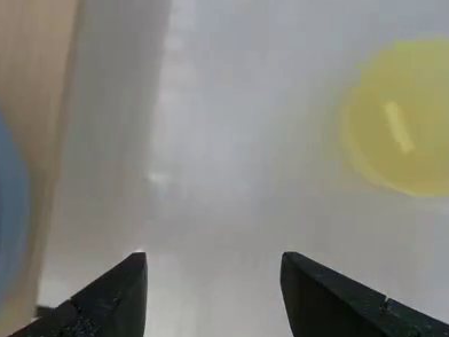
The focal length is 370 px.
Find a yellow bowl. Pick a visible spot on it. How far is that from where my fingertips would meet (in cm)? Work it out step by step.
Where the fingertips would meet: pixel (215, 270), depth ≈ 11.0 cm
Yellow bowl: pixel (431, 116), depth ≈ 31.7 cm
Forward = object depth - fingertip depth = 31.7 - 11.0 = 20.7 cm
Right of the fingertips ≈ 20.6 cm
Down from the fingertips ≈ -9.6 cm
Total distance = sqrt(forward^2 + right^2 + down^2) = sqrt(20.7^2 + 20.6^2 + (-9.6)^2) = 30.7 cm
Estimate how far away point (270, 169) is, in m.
0.328
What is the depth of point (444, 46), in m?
0.285
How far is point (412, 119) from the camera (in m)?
0.318
